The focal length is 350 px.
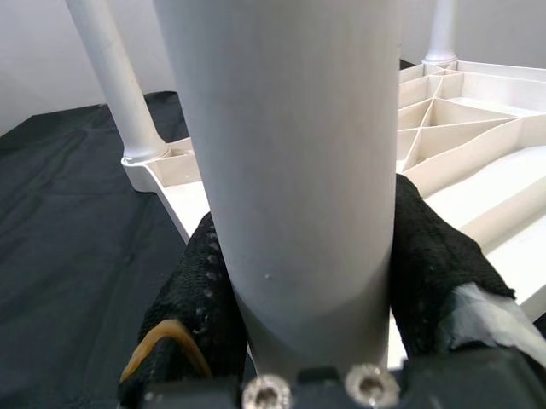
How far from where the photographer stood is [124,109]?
1.170 ft

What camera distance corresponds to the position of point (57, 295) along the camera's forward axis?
0.768 ft

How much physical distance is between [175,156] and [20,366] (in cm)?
22.2

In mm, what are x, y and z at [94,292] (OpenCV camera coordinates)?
(-122, 63, 237)

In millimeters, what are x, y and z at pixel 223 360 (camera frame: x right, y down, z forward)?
(-9, 28, 61)

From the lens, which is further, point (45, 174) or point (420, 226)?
point (45, 174)

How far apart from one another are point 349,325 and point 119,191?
344 millimetres

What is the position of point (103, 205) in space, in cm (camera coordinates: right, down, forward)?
(-16.2, 0.5, 33.2)

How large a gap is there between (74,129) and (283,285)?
582mm

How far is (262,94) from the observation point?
0.049 m

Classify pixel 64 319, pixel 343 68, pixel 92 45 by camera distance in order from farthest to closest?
pixel 92 45 → pixel 64 319 → pixel 343 68

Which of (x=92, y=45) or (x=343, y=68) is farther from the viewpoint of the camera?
(x=92, y=45)

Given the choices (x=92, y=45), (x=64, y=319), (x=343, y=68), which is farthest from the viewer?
(x=92, y=45)

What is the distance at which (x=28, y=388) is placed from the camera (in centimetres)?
18.0

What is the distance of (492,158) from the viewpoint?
300 mm

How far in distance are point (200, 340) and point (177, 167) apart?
0.322 meters

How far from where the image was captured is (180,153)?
1.287 ft

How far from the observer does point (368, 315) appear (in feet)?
0.221

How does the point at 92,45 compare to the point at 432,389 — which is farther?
the point at 92,45

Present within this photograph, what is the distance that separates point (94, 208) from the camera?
327 mm

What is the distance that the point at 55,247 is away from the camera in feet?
0.905

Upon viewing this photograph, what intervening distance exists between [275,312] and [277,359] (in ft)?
0.048

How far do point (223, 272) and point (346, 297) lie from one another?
23 mm
